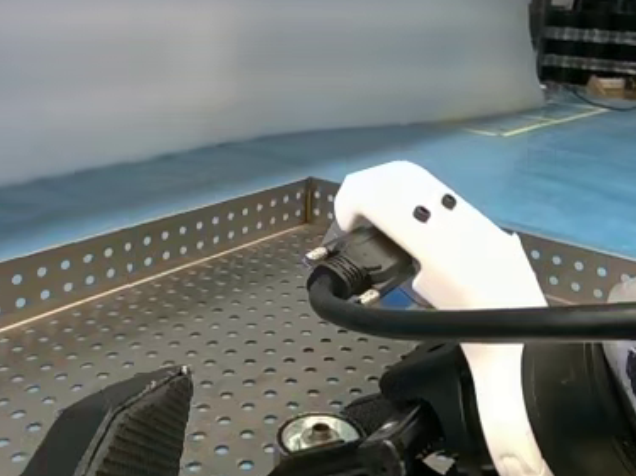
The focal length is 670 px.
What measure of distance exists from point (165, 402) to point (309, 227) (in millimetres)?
451

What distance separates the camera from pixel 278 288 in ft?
1.414

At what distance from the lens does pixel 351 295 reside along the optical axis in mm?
166

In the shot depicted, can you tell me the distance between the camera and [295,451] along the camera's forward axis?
0.229 metres

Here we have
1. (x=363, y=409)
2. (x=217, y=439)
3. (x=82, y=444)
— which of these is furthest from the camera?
(x=217, y=439)

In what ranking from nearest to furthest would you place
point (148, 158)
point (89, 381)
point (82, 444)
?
point (82, 444), point (89, 381), point (148, 158)

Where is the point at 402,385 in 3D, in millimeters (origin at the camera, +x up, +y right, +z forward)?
(-44, 25, 194)

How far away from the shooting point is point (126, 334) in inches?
14.60

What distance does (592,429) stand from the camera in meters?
0.160

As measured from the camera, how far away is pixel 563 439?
165 mm

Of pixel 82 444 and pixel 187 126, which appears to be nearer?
pixel 82 444

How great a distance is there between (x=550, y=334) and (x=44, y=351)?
306 millimetres

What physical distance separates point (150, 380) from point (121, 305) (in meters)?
0.327

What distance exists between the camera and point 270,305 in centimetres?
40.7

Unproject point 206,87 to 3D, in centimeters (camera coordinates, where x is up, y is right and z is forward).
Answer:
(16.7, -12.4, 76.4)

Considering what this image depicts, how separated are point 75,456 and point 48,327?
33.1 cm

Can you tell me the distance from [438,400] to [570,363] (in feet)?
0.128

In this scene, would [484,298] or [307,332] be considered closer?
[484,298]

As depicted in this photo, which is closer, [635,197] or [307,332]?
[307,332]

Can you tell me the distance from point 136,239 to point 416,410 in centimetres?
28.5

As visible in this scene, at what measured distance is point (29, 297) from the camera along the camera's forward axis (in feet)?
1.256

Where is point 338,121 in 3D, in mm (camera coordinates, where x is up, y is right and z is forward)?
(155, 29, 907)

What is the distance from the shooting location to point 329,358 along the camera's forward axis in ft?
1.147
